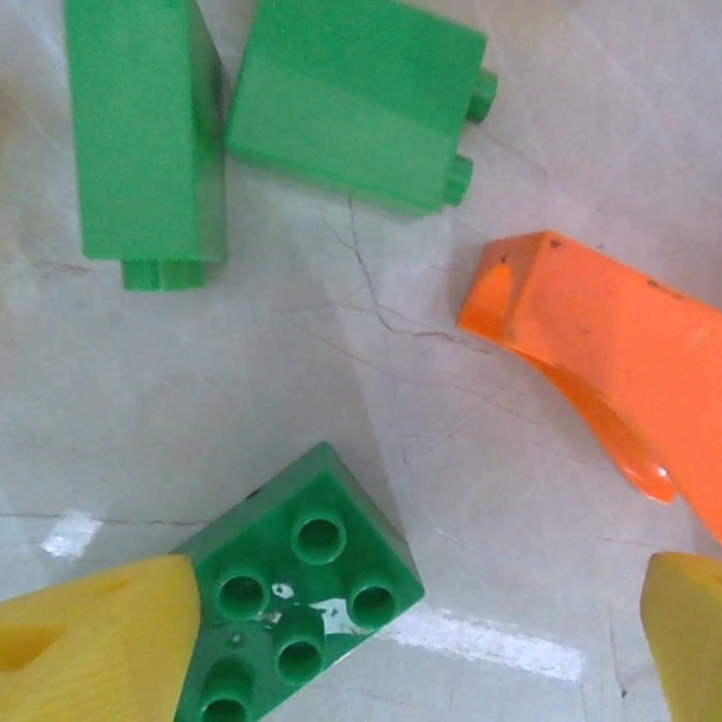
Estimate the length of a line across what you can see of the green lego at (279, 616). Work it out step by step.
Real size ≈ 3.3 cm
Endpoints: (212, 526), (321, 672)
Apparent size = √((321 - 212)² + (672 - 526)²) = 182 px
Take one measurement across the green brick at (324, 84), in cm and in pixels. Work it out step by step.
Real size ≈ 3.8 cm
Endpoints: (244, 61), (464, 124)
Apparent size = √((464 - 244)² + (124 - 61)²) = 229 px
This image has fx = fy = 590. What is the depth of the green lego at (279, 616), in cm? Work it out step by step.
Distance = focal length × real size / apparent size = 590 × 3.3 / 182 = 10.7 cm
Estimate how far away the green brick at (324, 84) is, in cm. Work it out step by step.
Distance = focal length × real size / apparent size = 590 × 3.8 / 229 = 9.8 cm
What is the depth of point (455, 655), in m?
0.134
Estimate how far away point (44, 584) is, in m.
0.116
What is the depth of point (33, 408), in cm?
11.1
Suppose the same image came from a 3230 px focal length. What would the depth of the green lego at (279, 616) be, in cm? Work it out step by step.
Distance = focal length × real size / apparent size = 3230 × 3.3 / 182 = 58.6 cm
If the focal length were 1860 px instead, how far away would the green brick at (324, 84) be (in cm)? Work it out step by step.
Distance = focal length × real size / apparent size = 1860 × 3.8 / 229 = 30.9 cm
